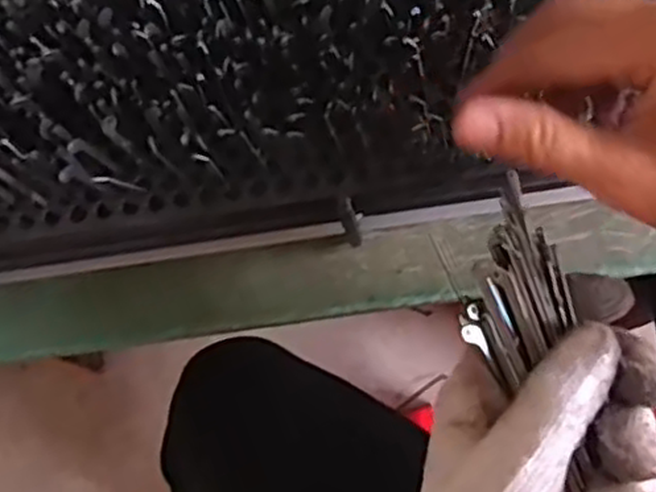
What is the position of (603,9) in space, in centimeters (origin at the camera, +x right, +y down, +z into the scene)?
(9.1, -7.8, 24.8)

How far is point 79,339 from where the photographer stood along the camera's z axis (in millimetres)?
460

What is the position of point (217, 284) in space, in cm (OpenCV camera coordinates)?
(-5.9, 1.9, 45.4)

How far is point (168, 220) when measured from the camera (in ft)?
1.24

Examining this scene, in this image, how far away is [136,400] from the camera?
40.99 inches

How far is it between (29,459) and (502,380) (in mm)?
883

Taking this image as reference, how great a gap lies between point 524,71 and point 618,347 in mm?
102

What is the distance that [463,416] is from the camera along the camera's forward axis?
0.30 meters

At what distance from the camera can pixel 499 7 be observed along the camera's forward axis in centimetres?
33.0

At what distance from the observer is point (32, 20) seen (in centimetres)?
35.7

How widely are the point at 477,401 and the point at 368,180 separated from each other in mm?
113

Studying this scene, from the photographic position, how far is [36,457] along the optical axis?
1.04 metres

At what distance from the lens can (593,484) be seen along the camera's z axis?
0.29 m

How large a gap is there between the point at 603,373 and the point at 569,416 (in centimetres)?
1.9

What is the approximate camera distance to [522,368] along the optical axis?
296 mm

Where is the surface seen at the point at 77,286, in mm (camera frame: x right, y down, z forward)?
(-138, 21, 469)

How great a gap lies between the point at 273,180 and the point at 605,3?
0.555 feet
